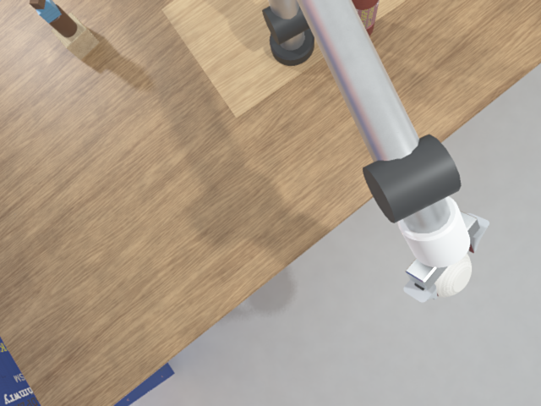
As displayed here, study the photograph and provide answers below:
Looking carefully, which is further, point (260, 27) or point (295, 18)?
point (260, 27)

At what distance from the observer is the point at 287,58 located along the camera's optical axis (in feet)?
3.047

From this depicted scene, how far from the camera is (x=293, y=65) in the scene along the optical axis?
954mm

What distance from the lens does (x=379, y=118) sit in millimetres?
488

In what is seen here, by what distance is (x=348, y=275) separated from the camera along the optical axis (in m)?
1.556

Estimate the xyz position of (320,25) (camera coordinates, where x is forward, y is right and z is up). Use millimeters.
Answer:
(508, 56, 197)

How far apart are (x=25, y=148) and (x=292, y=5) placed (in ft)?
2.210

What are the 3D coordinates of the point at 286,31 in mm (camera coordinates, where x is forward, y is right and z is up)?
(836, 30, 316)

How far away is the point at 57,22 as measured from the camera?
0.910 metres

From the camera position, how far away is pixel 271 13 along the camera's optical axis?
2.704 ft

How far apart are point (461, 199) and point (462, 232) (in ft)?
3.550

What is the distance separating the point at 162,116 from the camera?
0.981m

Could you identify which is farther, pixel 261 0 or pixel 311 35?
pixel 261 0

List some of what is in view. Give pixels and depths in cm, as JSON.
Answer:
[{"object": "cylinder", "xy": [64, 24], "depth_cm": 92.8}, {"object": "bowl", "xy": [454, 277], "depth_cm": 63.5}]

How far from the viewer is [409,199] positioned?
47.5cm

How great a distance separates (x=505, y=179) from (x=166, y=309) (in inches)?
47.61

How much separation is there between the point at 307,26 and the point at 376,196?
0.461 m

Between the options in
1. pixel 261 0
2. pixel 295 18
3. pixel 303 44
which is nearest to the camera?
pixel 295 18
